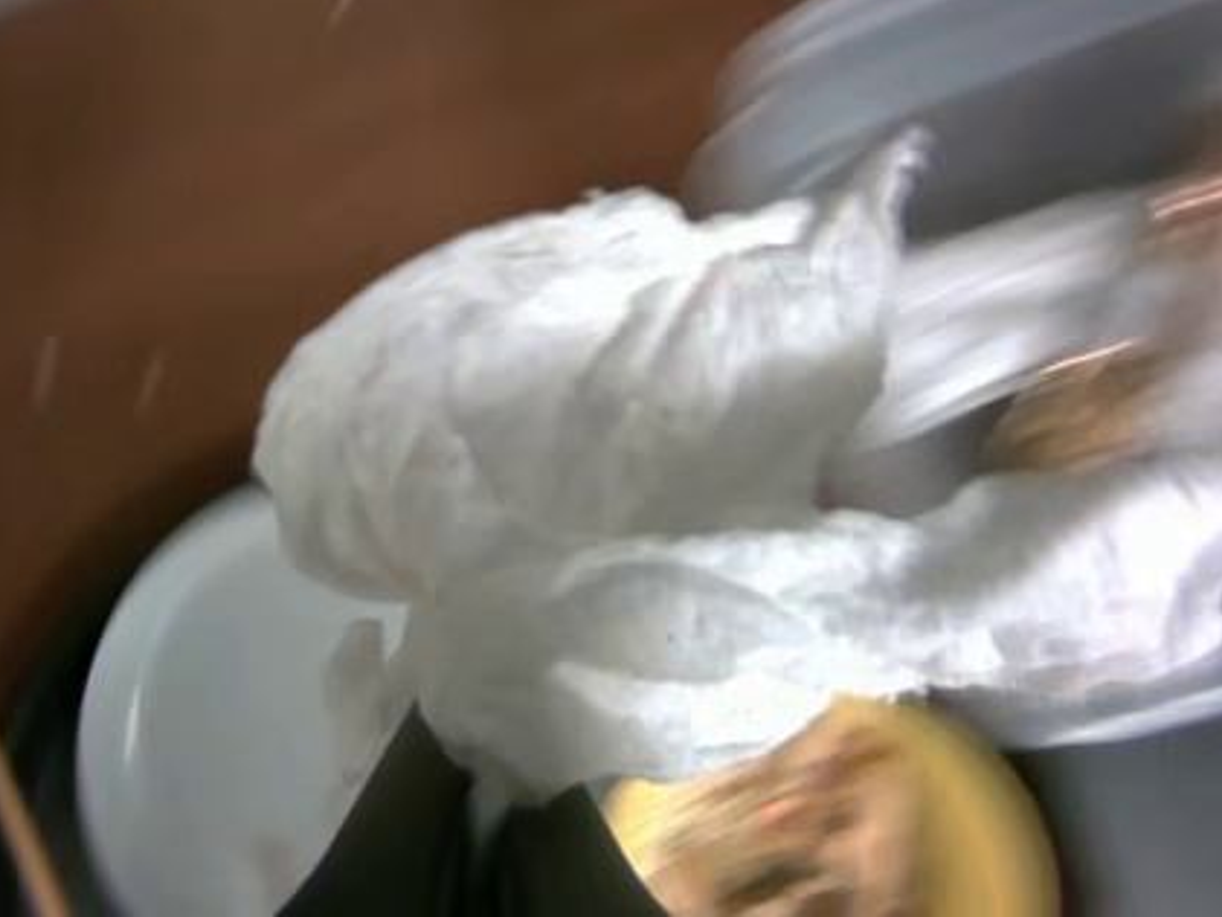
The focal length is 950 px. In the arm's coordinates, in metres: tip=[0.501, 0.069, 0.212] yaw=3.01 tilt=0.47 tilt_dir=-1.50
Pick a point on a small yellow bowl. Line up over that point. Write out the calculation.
Small yellow bowl: at (988, 869)
Spot straight below the gripper: (542, 516)
Error right in the picture ≈ 0.134 m
Error up in the picture ≈ -0.100 m
Picture right, in the arm's axes = (cos(yaw), sin(yaw)) = (cos(3.01), sin(3.01)) = (-0.991, 0.131)
Picture up, in the arm's axes = (-sin(yaw), cos(yaw)) = (-0.131, -0.991)
Move = error right * picture right + error up * picture up = 0.134 * (-0.991, 0.131) + (-0.100) * (-0.131, -0.991) = (-0.120, 0.117) m
New position = tip + move = (0.501, 0.069) + (-0.120, 0.117) = (0.381, 0.186) m
Length of the move = sqrt((-0.120)^2 + 0.117^2) = 0.168 m
Already lined up (within 0.02 m)? 0.168 >= 0.02, so no
